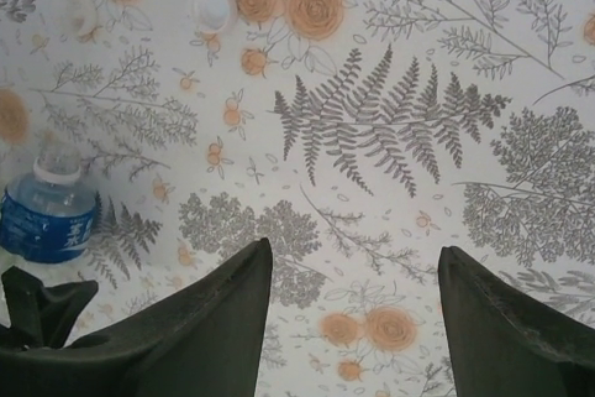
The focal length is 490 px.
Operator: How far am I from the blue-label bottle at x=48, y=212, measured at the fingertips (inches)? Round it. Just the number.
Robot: 12
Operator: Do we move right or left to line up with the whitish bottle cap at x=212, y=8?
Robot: left
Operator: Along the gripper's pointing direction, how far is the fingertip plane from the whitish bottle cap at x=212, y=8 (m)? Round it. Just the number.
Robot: 0.22
